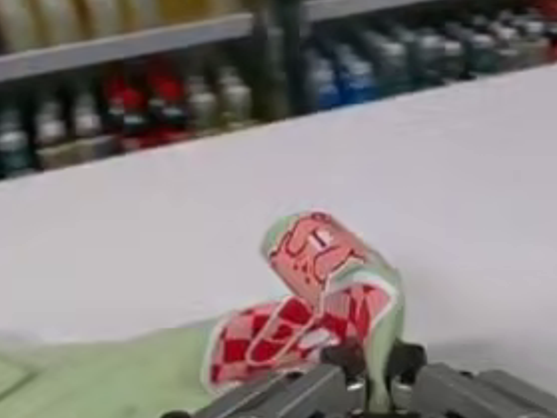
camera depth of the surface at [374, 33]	60.2 inches
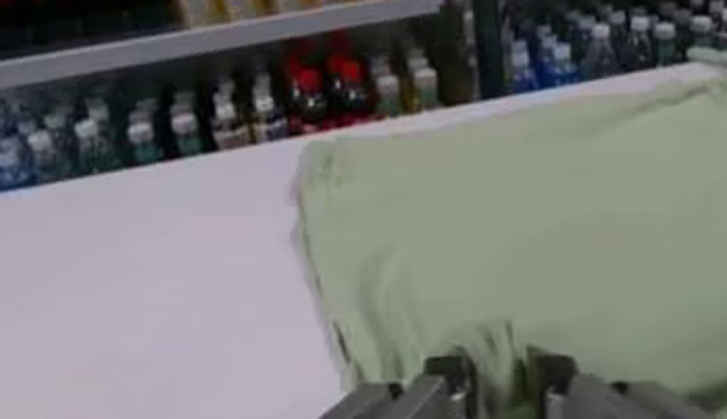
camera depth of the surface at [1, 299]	15.6 inches
